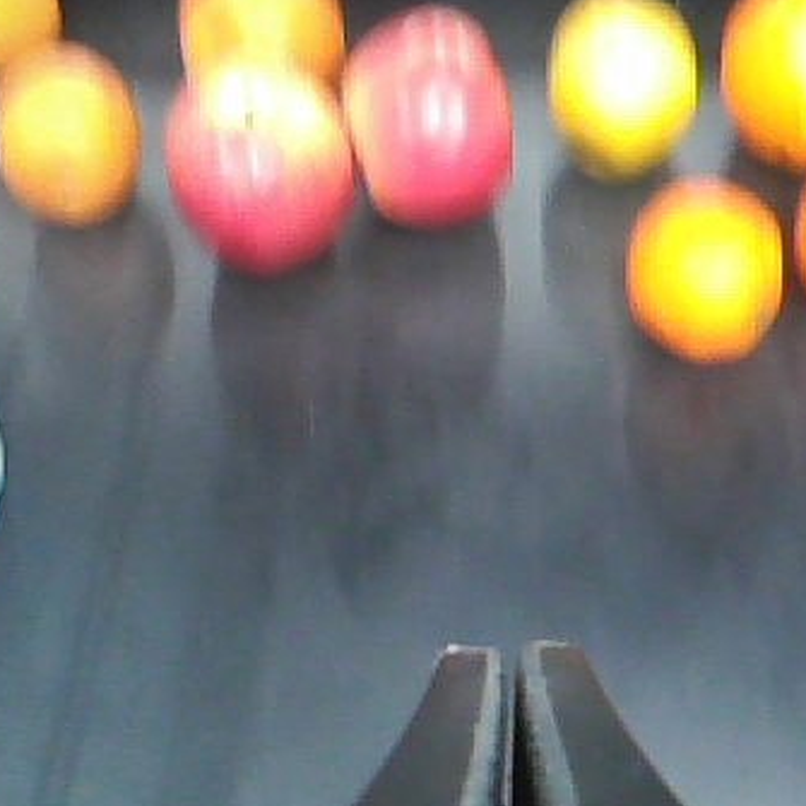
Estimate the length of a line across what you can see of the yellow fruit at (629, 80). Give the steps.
Actual size ≈ 8.0 cm
Endpoints: (549, 80), (696, 80)
Size in pixels = 696 − 549 = 147 px
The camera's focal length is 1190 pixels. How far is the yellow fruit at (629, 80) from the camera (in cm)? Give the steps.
Depth = focal length × actual size ÷ size in pixels = 1190 × 8.0 ÷ 147 = 64.8 cm
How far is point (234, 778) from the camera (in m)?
0.463
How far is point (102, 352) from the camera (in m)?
0.607
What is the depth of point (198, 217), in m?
0.605
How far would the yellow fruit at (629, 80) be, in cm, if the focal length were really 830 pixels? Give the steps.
Depth = focal length × actual size ÷ size in pixels = 830 × 8.0 ÷ 147 = 45.2 cm
